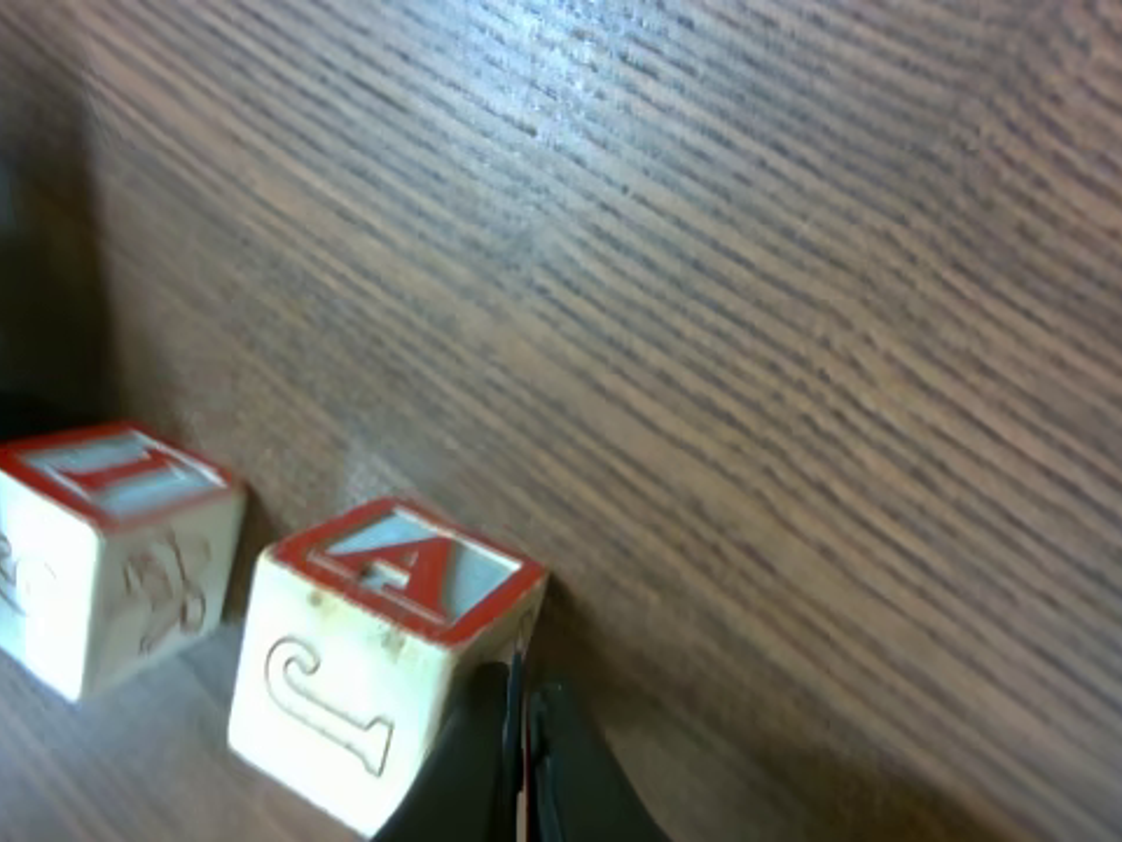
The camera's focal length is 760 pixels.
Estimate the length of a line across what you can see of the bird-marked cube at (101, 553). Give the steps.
Actual size ≈ 4.6 cm
Opposite edges: (94, 690), (109, 424)
Size in pixels = √((109 - 94)² + (690 - 424)²) = 266 px
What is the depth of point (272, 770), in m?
0.100
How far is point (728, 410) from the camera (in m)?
0.099
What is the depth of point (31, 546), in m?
0.114
